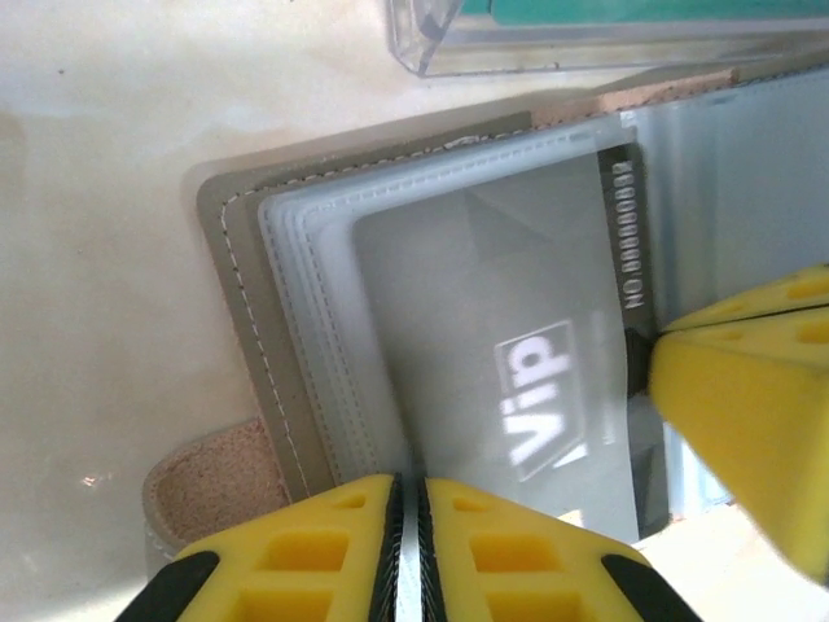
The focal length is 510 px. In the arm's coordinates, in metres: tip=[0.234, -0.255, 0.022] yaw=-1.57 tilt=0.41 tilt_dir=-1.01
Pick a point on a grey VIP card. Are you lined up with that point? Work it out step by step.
Grey VIP card: at (518, 390)
Going straight down, the gripper lands at: (410, 501)
Gap right in the picture ≈ 0.020 m
Gap up in the picture ≈ 0.020 m
Picture right, in the arm's axes = (cos(yaw), sin(yaw)) = (cos(-1.57), sin(-1.57)) = (0.001, -1.000)
Picture up, in the arm's axes = (-sin(yaw), cos(yaw)) = (1.000, 0.001)
Move = gap right × picture right + gap up × picture up = 0.020 × (0.001, -1.000) + 0.020 × (1.000, 0.001) = (0.020, -0.020) m
New position = tip + move = (0.234, -0.255) + (0.020, -0.020) = (0.254, -0.275) m
Length of the move = √(0.020² + (-0.020)²) = 0.028 m
Lined up (within 0.02 m)? 0.028 ≥ 0.02, so no
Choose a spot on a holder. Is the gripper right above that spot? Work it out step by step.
Holder: at (245, 336)
Going straight down, the gripper lands at: (410, 501)
Gap right in the picture ≈ -0.027 m
Gap up in the picture ≈ 0.032 m
Picture right, in the arm's axes = (cos(yaw), sin(yaw)) = (cos(-1.57), sin(-1.57)) = (0.001, -1.000)
Picture up, in the arm's axes = (-sin(yaw), cos(yaw)) = (1.000, 0.001)
Move = gap right × picture right + gap up × picture up = -0.027 × (0.001, -1.000) + 0.032 × (1.000, 0.001) = (0.032, 0.027) m
New position = tip + move = (0.234, -0.255) + (0.032, 0.027) = (0.266, -0.228) m
Length of the move = √(0.032² + 0.027²) = 0.042 m
Lined up (within 0.02 m)? 0.042 ≥ 0.02, so no
